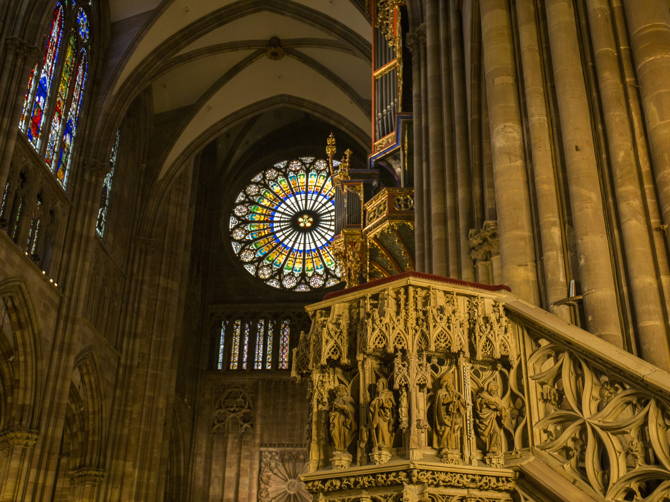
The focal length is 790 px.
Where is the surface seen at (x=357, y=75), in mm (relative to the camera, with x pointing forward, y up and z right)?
(19342, 4320, 555)

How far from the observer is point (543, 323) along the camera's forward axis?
397 cm

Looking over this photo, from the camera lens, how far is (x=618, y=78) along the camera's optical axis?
17.9 feet

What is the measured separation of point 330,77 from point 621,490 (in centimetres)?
1716

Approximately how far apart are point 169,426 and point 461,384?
1678 cm

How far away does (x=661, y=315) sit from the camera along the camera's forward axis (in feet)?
15.1

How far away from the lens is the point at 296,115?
1023 inches

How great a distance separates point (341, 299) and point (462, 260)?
13.8 ft

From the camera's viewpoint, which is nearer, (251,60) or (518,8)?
(518,8)

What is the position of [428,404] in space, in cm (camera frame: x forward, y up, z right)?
(382, -75, 45)

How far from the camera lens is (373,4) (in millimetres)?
14497

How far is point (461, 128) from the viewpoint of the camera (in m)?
9.01

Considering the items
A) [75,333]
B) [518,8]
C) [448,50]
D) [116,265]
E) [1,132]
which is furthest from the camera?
[116,265]

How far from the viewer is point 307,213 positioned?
25.7 meters

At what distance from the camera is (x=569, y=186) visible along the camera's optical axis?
5407mm

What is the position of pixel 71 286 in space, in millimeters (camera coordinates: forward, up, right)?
(14755, -658, -4938)

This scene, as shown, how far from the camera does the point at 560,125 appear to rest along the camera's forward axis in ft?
18.7

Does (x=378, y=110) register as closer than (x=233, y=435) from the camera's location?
Yes

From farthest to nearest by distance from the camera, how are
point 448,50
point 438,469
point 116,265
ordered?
point 116,265 > point 448,50 > point 438,469

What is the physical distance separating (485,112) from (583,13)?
238cm

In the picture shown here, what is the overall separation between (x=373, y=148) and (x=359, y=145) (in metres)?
12.2

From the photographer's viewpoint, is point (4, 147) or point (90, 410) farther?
point (90, 410)

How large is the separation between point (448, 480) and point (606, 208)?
2.52m
